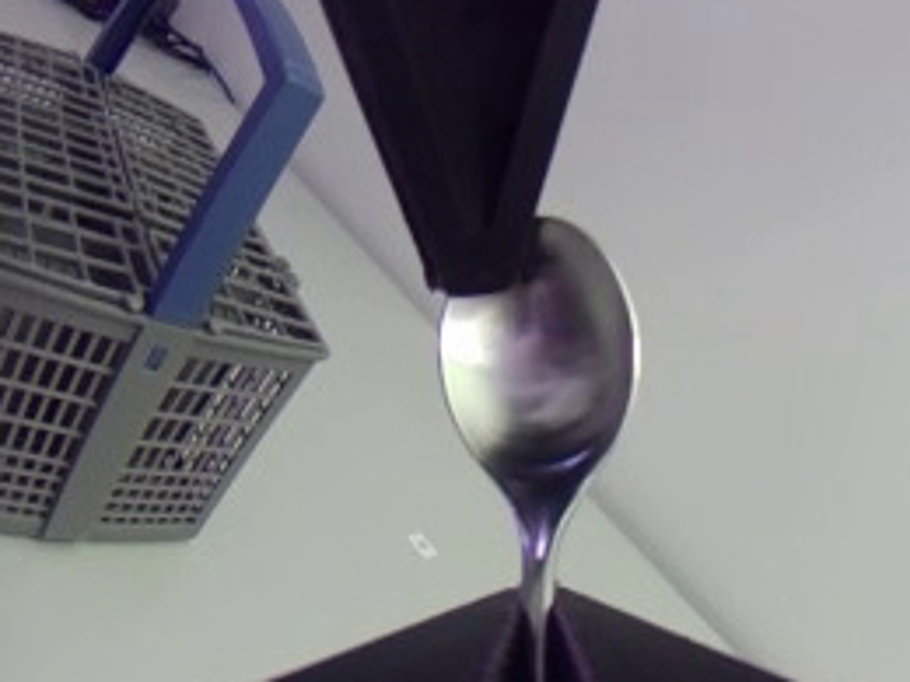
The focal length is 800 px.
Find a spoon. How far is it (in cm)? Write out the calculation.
Pixel: (533, 337)
Endpoints: (473, 457), (628, 403)
Size in the image = sqrt((628 - 473)^2 + (457 - 403)^2) = 164 px
Physical size: about 2.4 cm
Depth = focal length * physical size / size in the image = 800 * 2.4 / 164 = 11.7 cm
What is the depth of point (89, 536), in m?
0.29
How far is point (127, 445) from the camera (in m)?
0.26
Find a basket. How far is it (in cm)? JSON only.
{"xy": [106, 337], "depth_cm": 23.3}
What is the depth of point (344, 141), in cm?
84.3
